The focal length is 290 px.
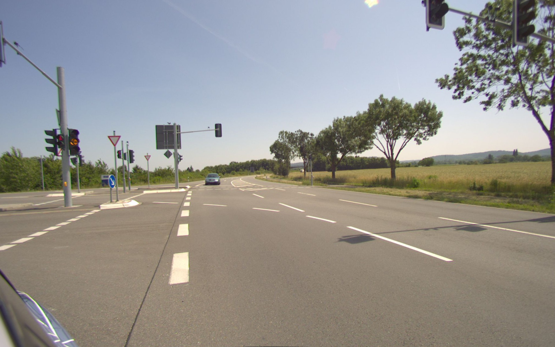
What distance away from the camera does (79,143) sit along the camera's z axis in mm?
12963

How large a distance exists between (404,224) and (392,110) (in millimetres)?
24080

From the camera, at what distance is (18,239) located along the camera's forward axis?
7.01 m

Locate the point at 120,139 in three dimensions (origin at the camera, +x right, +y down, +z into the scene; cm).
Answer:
(-727, -153, 1372)

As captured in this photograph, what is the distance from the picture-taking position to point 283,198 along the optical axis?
56.8 ft

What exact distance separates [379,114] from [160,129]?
21182mm

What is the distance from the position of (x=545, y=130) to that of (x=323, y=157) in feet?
105

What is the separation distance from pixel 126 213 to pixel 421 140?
29751mm

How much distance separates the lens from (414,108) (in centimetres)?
3023

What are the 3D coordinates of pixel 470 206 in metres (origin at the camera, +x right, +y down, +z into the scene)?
(8.34, 1.39, 12.20)

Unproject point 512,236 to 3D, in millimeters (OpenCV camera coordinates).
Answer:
(5106, 1327, 6162)

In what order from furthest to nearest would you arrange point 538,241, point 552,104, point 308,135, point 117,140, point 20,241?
point 308,135 → point 552,104 → point 117,140 → point 20,241 → point 538,241

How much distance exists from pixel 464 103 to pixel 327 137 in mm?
21059

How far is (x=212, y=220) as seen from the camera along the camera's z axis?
9.20m

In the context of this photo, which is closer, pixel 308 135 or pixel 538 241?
pixel 538 241

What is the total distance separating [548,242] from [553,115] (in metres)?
16.0

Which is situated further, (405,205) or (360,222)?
(405,205)

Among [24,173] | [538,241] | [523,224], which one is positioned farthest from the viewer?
[24,173]

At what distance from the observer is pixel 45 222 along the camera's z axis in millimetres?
9585

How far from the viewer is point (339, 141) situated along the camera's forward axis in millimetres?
41580

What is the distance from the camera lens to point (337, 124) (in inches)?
1639

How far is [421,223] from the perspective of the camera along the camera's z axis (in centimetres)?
788

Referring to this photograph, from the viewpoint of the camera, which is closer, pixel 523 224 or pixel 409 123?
pixel 523 224
